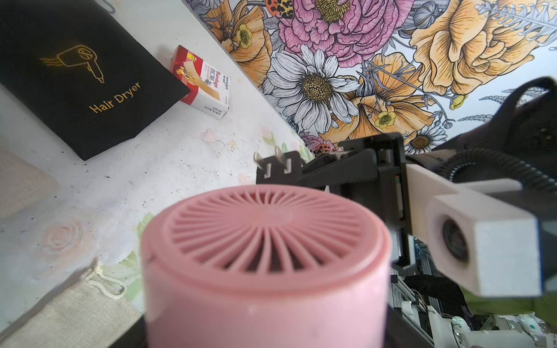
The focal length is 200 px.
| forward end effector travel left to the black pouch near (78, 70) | 29 centimetres. |
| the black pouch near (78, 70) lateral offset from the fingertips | Left: 32 centimetres. |
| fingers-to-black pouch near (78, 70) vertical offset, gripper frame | Up: 8 centimetres. |
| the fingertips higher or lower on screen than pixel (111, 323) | Higher. |
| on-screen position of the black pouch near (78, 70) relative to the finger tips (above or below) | Above. |
